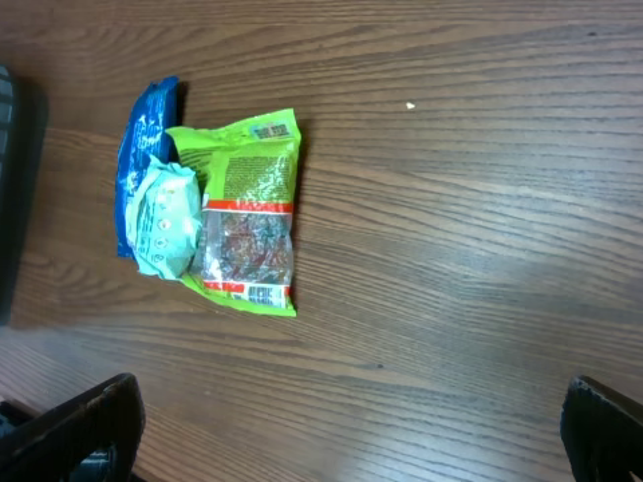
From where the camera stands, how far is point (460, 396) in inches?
13.05

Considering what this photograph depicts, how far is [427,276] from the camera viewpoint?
0.344 meters

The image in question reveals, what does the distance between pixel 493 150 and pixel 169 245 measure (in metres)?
0.295

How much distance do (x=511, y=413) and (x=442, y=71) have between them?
0.268 m

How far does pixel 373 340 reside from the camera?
365 millimetres

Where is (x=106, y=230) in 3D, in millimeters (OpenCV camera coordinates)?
(-248, -12, 519)

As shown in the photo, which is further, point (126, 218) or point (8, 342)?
point (8, 342)

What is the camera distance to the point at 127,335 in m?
0.501

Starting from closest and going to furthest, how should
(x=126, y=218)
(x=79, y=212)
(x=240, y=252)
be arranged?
(x=240, y=252), (x=126, y=218), (x=79, y=212)

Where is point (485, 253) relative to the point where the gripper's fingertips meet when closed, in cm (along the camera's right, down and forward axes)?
(11.9, -2.5, 22.9)

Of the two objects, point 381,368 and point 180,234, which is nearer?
point 381,368

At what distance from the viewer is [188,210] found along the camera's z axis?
406 millimetres

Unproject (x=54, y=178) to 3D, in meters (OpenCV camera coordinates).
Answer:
(-0.335, -0.078, 0.564)

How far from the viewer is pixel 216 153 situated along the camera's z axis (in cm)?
40.5

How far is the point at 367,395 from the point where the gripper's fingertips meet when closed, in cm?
29.1

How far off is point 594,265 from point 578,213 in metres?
0.038

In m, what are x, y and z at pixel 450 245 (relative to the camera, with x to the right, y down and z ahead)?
(0.102, 0.004, 0.336)

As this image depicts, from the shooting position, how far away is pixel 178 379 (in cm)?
46.5

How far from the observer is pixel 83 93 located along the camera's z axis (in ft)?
1.771

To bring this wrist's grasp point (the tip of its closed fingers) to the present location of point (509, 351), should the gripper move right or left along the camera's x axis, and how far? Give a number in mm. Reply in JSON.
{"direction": "right", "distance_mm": 134}

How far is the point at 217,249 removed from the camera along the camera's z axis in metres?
0.397

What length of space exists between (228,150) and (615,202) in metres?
0.314

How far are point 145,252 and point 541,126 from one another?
35.6 cm

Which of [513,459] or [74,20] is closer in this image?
[513,459]

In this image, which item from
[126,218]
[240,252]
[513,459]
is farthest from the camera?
[126,218]

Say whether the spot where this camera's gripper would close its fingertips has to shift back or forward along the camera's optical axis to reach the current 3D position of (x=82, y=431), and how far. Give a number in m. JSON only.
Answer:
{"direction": "back", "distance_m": 0.017}

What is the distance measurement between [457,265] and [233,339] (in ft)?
0.752
